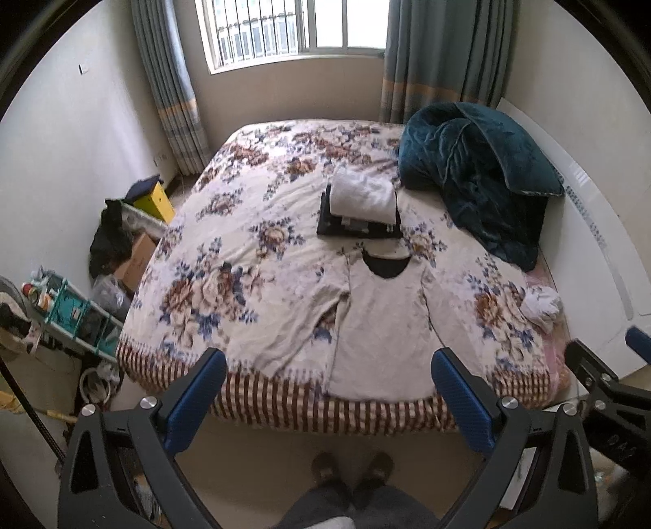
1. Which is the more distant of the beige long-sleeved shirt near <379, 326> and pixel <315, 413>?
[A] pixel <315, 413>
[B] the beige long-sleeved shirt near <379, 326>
[B]
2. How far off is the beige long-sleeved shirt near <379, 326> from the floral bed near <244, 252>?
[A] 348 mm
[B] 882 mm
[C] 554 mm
[C]
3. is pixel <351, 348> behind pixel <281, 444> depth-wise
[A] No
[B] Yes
[A]
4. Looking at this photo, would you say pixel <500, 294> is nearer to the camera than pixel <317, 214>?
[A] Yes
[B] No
[A]
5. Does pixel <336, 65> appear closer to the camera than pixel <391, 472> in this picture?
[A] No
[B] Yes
[A]
